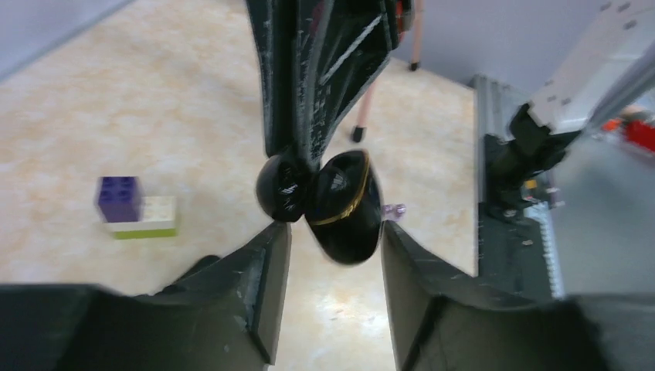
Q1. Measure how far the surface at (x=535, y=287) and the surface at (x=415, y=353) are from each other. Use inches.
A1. 18.1 in

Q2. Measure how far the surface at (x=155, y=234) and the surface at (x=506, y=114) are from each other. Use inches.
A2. 27.7 in

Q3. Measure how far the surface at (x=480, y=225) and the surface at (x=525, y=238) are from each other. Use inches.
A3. 2.9 in

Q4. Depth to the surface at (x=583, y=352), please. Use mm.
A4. 38 mm

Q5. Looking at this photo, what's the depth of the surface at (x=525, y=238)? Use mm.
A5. 516 mm

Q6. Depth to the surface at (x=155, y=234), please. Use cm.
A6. 37.8 cm

